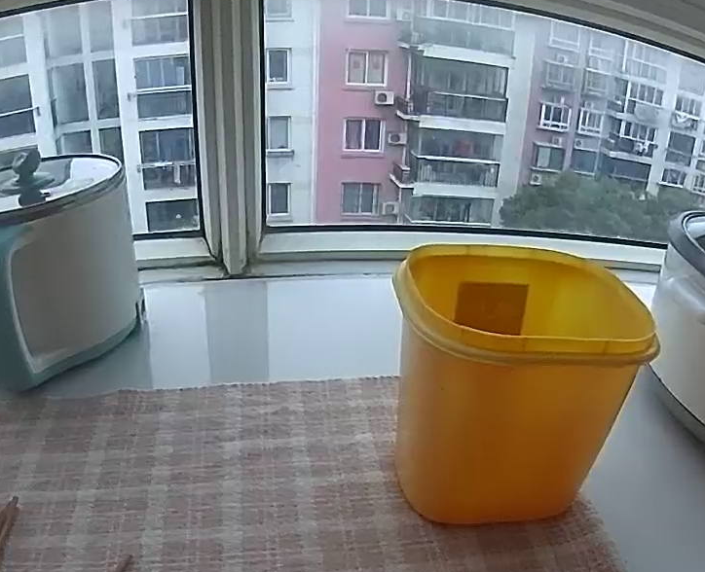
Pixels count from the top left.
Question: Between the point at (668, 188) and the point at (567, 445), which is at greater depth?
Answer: The point at (668, 188), I'd say.

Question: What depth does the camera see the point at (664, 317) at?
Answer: Roughly 0.463 m.

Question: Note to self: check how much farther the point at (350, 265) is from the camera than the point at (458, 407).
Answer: Depth difference is 0.378 m.

